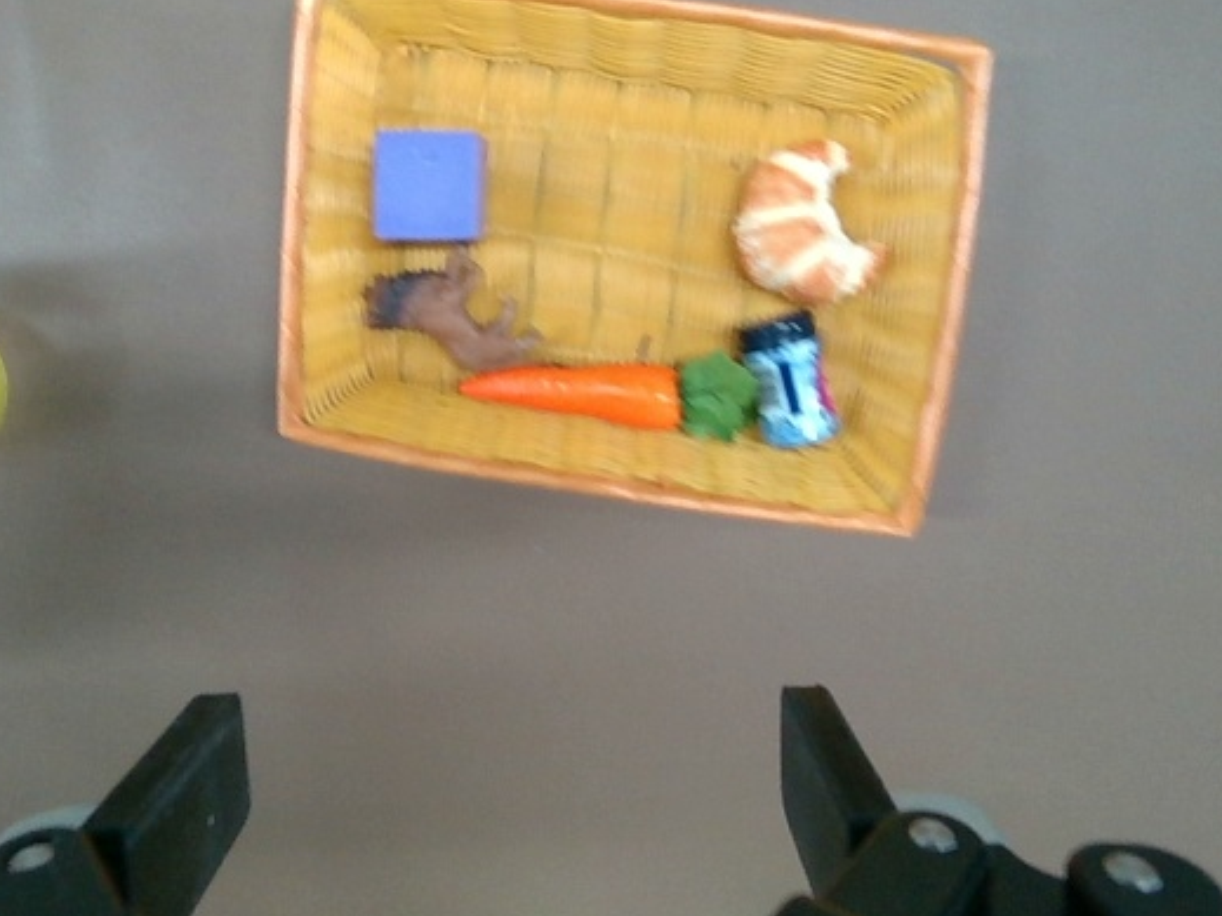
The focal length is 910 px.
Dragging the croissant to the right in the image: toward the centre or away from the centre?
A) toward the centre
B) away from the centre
B
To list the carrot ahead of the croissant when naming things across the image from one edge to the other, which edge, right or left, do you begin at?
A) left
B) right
A
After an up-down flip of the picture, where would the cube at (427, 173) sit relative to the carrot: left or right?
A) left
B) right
A
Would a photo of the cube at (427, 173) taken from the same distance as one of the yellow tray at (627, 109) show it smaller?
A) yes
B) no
A
